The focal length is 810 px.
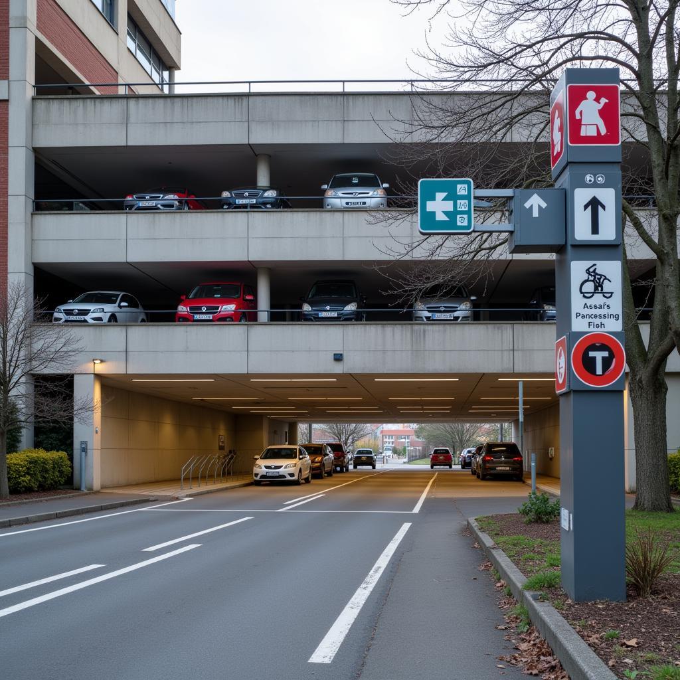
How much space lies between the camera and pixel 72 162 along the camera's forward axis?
98.2ft

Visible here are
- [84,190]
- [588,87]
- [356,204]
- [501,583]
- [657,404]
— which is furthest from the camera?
[84,190]

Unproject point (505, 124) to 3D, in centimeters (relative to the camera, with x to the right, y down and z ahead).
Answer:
(290, -377, 1425)

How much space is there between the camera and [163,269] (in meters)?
29.2

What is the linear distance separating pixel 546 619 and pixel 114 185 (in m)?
30.8

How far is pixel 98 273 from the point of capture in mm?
29938

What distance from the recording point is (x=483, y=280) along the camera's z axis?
31688 mm

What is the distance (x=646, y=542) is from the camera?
8047 millimetres

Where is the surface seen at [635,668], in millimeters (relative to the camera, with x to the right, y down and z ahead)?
(1867, 2078, 5156)

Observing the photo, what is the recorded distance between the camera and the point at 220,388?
1219 inches

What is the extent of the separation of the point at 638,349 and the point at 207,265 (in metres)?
16.3

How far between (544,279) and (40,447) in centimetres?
1925

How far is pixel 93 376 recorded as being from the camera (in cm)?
2620

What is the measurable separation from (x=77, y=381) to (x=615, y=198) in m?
21.7

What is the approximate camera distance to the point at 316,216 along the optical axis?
2705 centimetres

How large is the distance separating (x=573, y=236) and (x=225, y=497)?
60.1 ft

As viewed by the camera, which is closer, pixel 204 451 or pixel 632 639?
pixel 632 639

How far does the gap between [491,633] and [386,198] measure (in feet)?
75.0

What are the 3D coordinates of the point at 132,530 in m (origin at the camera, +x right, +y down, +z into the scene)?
(-3.88, 3.55, 15.22)

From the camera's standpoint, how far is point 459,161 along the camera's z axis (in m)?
26.4

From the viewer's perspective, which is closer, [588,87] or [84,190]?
[588,87]

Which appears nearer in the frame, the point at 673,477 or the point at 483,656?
the point at 483,656

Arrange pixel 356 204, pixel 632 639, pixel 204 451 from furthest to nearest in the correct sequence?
pixel 204 451 → pixel 356 204 → pixel 632 639
